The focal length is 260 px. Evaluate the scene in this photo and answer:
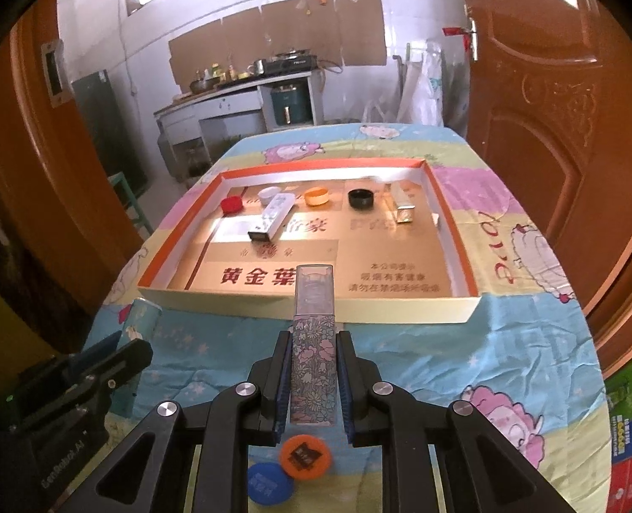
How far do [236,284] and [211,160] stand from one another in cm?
187.8

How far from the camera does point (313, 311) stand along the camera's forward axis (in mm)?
121

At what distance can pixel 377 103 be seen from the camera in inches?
45.50

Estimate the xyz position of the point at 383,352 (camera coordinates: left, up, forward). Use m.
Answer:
(-0.048, -0.067, 0.172)

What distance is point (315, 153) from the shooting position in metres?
0.449

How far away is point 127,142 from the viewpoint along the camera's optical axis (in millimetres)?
2004

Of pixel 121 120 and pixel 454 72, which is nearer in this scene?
pixel 454 72

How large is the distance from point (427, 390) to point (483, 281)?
0.386ft

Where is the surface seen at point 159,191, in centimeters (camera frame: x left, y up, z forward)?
(148.8, 63.9, 212.3)

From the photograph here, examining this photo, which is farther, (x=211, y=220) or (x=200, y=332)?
(x=211, y=220)

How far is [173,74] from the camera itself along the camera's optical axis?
167.9cm

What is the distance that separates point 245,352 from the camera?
7.36 inches

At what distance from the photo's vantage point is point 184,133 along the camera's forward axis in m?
1.622

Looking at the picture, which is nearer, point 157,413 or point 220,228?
point 157,413

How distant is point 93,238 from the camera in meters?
0.241

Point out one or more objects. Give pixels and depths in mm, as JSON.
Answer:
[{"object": "cardboard tray", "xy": [364, 314], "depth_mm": 182}, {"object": "orange cap", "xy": [305, 453], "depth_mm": 118}, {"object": "floral lighter", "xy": [313, 354], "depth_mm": 108}, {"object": "blue cap", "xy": [269, 482], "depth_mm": 105}]

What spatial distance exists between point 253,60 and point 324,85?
63.1cm

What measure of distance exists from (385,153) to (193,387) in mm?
433
